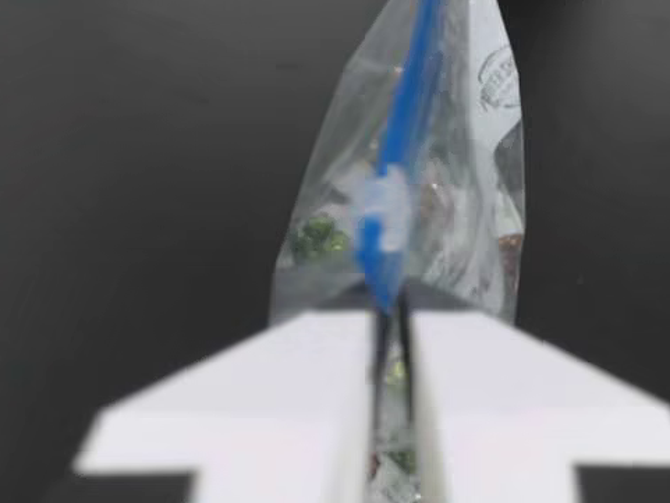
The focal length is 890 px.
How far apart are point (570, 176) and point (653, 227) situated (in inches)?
1.56

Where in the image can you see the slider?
(382,209)

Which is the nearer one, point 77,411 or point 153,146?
point 77,411

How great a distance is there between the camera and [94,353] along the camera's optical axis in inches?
11.74

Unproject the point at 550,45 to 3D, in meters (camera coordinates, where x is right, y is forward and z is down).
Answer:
(0.102, 0.413, -0.097)

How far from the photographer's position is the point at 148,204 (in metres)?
0.342

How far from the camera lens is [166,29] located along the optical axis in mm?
412

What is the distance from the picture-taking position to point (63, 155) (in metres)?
0.358

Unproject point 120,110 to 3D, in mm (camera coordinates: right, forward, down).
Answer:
(-89, 376, -59)

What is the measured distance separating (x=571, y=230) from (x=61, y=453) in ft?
0.648

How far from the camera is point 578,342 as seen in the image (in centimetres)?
30.4

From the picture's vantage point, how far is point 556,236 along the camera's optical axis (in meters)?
0.336

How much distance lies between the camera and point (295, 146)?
364 mm

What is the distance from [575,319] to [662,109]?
0.130 meters

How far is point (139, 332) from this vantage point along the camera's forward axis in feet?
0.997

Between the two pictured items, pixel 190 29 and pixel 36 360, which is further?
pixel 190 29

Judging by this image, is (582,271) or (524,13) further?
(524,13)

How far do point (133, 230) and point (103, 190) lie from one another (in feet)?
0.081
